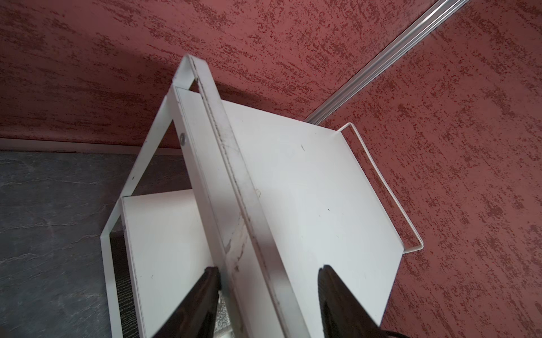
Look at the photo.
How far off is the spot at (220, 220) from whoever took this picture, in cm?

10.0

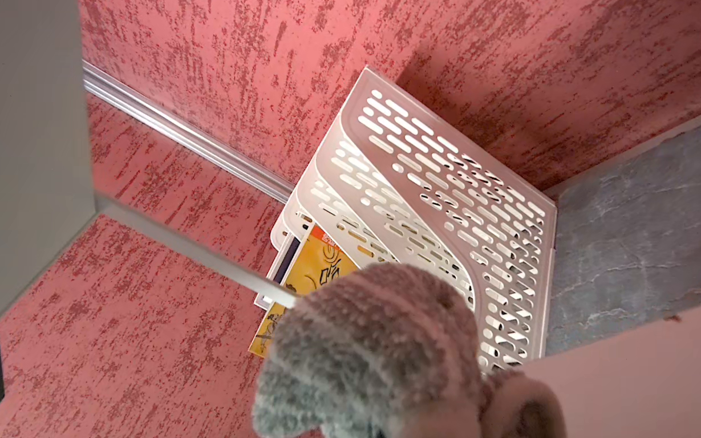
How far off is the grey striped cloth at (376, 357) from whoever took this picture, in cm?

7.6

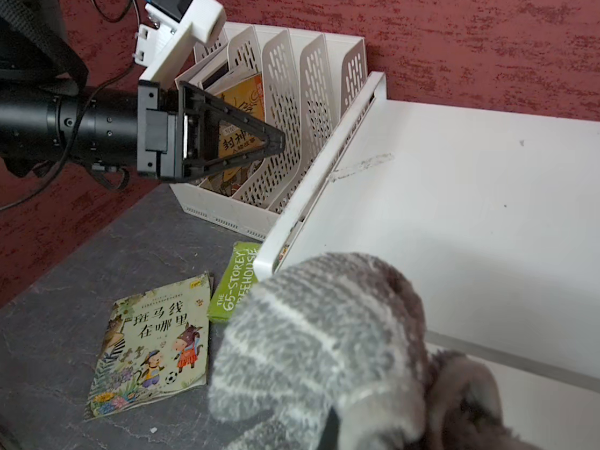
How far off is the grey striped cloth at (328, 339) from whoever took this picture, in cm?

7.7

